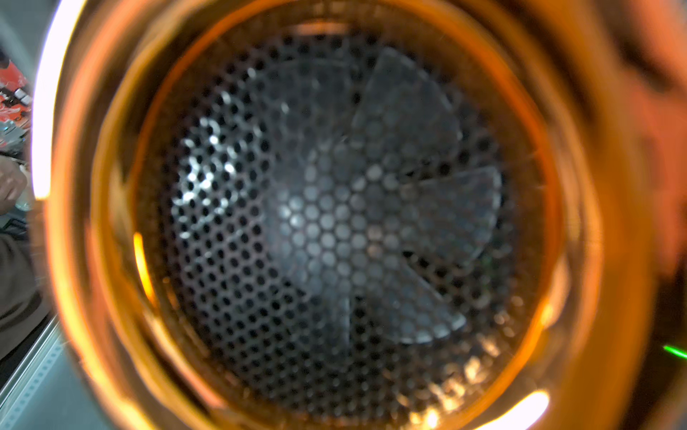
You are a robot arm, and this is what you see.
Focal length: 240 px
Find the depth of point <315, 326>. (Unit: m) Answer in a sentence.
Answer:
The z-distance from the camera to point <315, 326> is 0.101 meters.
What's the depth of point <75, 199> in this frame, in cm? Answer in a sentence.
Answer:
The estimated depth of point <75, 199> from the camera is 8.9 centimeters.
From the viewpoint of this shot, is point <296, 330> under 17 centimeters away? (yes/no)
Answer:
yes
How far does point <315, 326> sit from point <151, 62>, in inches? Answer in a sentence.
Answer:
The direct distance between point <151, 62> and point <315, 326> works out to 4.6 inches.
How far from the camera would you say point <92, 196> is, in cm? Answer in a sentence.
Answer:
Point <92, 196> is at a depth of 9.2 centimeters.
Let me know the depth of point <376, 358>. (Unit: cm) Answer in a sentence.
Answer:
In camera coordinates, point <376, 358> has a depth of 9.9 centimeters.
